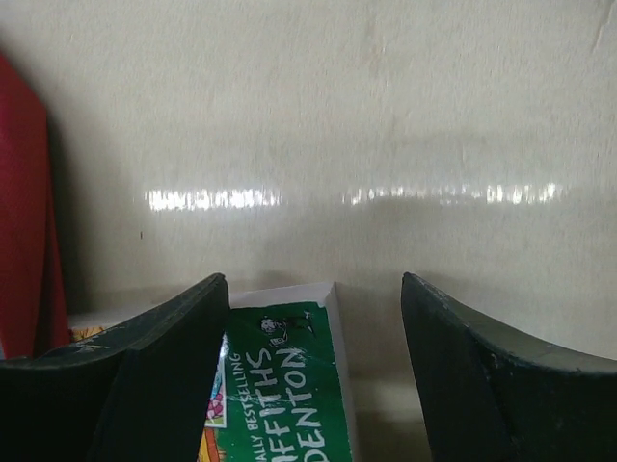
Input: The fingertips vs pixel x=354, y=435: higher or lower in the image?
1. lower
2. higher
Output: 2.
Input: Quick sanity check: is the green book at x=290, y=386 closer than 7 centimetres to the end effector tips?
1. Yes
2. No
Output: 1.
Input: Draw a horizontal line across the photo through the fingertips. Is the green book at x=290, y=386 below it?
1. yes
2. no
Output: 1.
